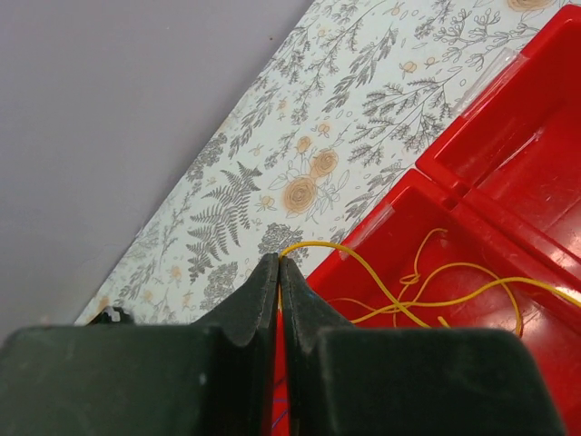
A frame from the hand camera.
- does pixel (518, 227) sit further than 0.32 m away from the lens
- No.
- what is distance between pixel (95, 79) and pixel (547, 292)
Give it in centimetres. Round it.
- 42 cm.
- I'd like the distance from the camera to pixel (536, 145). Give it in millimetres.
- 252 mm.
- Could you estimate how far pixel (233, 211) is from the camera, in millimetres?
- 417 mm.
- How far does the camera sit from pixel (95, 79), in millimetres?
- 368 mm.
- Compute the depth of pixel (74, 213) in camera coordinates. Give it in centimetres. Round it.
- 45 cm.
